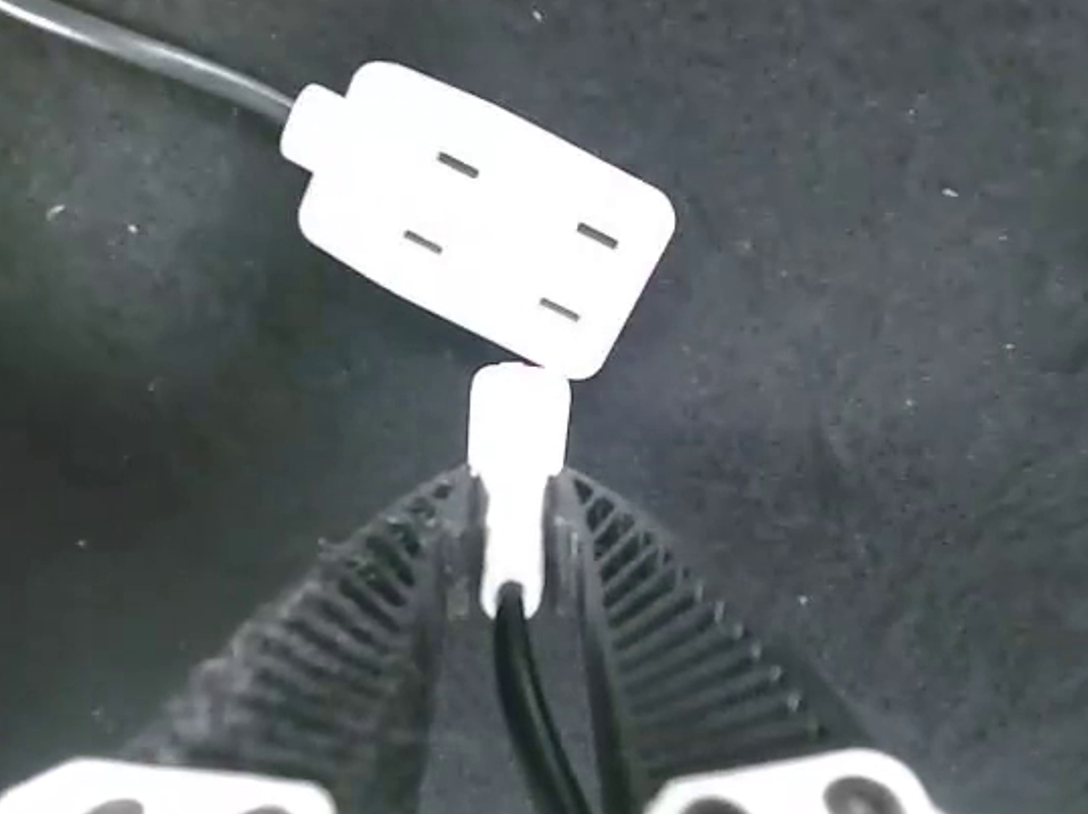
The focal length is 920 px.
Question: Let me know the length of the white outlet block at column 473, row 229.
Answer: ~2 inches.

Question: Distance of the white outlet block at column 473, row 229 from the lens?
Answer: ~5 inches.

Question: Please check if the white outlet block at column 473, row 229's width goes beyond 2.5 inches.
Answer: No.

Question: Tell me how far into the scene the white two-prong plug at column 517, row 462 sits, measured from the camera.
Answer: ~5 inches.

